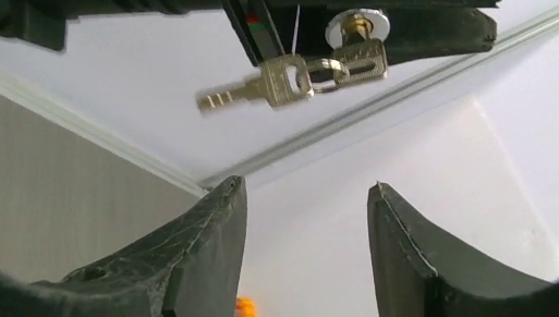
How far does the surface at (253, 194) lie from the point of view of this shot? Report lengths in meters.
1.072m

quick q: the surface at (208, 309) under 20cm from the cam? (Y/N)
Y

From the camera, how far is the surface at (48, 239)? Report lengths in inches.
24.6in

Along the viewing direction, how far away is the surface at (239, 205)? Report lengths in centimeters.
13.1cm

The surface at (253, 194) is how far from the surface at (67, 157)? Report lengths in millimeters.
448mm

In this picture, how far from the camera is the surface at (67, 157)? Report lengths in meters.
0.711m

